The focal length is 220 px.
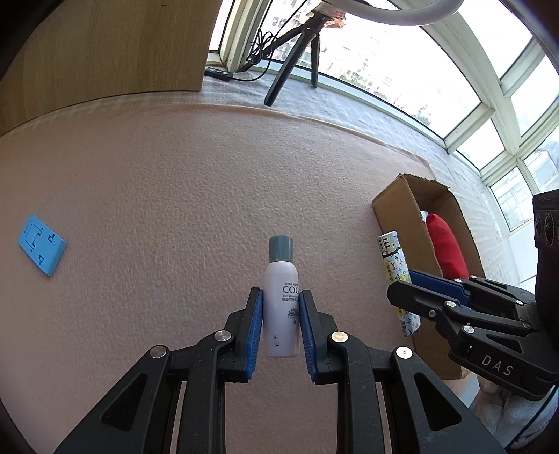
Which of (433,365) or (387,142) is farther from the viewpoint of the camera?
(387,142)

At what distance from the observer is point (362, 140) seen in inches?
13.54

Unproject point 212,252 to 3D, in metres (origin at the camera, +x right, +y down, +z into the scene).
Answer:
(-0.057, 0.012, 0.171)

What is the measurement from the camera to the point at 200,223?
0.586ft

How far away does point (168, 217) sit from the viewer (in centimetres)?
17.0

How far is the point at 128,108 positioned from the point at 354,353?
0.36 m

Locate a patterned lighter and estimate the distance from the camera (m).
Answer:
[396,265], 0.139 m

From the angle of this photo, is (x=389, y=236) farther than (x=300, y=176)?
No

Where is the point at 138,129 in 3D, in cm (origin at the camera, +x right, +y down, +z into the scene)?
(-17.4, -13.3, 19.6)

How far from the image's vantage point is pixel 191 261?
0.16 m

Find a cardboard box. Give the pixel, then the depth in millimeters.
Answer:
(395, 209), 230 millimeters

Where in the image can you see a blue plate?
(41,249)

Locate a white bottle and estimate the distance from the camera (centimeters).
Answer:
(281, 307), 10.9 centimeters

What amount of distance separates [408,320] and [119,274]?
0.741ft

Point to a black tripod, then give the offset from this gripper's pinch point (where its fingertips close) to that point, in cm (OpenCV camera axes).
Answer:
(290,59), offset (1.6, -31.9, 12.4)

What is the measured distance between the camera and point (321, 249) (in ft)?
0.69

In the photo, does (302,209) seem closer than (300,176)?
Yes

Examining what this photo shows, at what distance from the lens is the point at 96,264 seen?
0.423ft

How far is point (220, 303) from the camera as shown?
157 mm

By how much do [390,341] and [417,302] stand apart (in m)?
0.11

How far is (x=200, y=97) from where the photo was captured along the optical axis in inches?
10.21

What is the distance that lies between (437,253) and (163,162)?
32.3 cm
